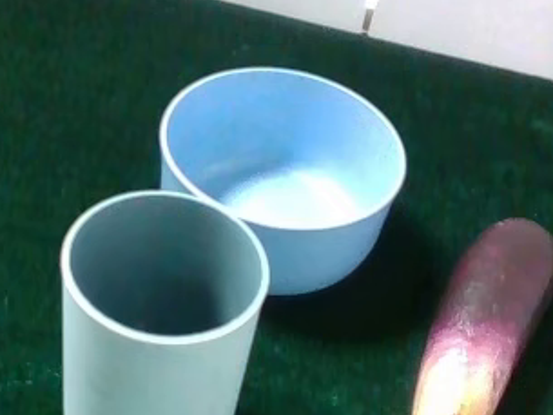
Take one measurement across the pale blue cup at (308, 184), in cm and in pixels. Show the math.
Real span ≈ 11.6 cm
Edge pixels: (199, 79), (372, 247)
Span in pixels = √((372 − 199)² + (247 − 79)²) = 241 px
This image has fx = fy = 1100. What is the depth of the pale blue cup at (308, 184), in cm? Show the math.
Distance from the camera = focal length × real span / span in pixels = 1100 × 11.6 / 241 = 52.9 cm
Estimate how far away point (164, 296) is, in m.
0.446
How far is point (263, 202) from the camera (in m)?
0.556
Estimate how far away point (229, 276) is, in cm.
42.3
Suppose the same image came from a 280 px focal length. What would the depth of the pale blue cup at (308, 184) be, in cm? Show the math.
Distance from the camera = focal length × real span / span in pixels = 280 × 11.6 / 241 = 13.5 cm
